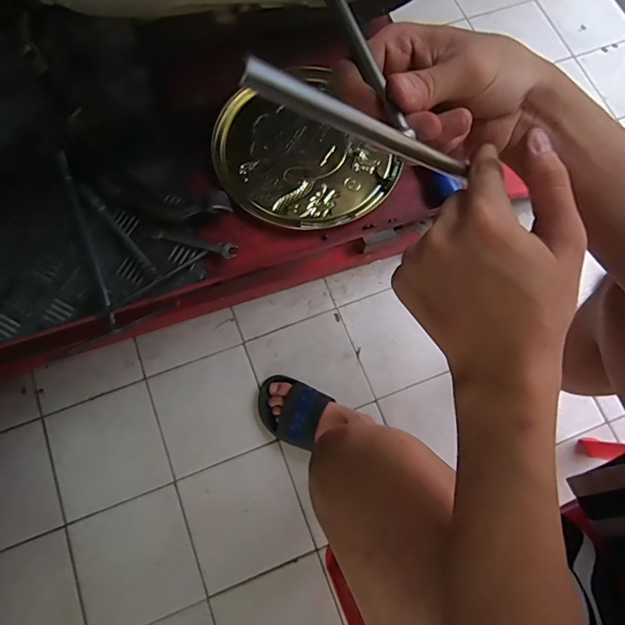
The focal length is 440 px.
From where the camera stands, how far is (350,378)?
859 mm

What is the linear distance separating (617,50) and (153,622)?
62.77 inches

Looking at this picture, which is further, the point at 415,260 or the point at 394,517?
the point at 394,517

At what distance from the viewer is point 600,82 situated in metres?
1.078

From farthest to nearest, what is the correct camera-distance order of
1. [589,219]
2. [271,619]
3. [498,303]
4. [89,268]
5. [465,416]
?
1. [271,619]
2. [89,268]
3. [589,219]
4. [465,416]
5. [498,303]

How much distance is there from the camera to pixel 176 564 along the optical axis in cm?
76.7

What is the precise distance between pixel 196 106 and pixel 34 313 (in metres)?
0.362

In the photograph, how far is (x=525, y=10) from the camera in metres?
1.100

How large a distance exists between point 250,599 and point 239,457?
234 millimetres

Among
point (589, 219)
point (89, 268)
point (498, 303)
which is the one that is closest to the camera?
point (498, 303)

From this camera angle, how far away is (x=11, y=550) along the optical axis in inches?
30.36

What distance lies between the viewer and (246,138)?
2.055 feet

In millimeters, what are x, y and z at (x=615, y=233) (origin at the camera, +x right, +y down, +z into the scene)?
(193, -51, 282)

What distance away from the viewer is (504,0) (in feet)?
3.723

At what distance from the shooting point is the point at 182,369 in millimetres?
862

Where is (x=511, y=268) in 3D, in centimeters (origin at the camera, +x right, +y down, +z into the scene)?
(9.4, -2.1, 20.9)

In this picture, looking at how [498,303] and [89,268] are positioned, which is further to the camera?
[89,268]

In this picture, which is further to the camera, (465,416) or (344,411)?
(344,411)

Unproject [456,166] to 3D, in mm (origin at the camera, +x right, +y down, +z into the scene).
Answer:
(81, -82, 247)

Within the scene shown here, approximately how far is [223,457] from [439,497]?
0.589 m

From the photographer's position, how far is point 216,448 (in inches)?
32.30

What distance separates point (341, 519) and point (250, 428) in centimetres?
54.4

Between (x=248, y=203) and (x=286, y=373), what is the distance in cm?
37.6
